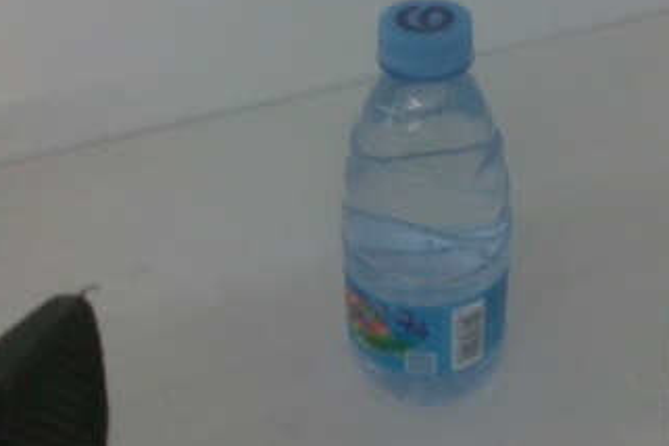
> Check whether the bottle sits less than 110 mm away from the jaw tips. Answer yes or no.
no
